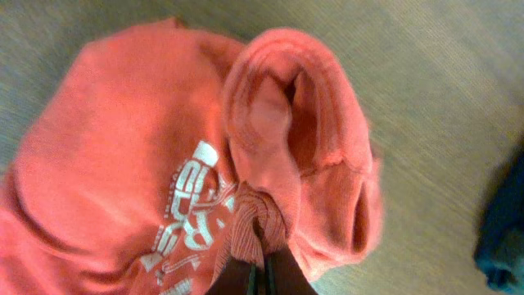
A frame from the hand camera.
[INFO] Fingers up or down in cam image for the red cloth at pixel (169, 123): up
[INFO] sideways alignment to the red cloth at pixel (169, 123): left: 1.9 inches
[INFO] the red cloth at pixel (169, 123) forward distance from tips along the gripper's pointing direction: 2.3 inches
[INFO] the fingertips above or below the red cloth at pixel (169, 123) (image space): below
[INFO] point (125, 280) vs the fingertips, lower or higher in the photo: lower
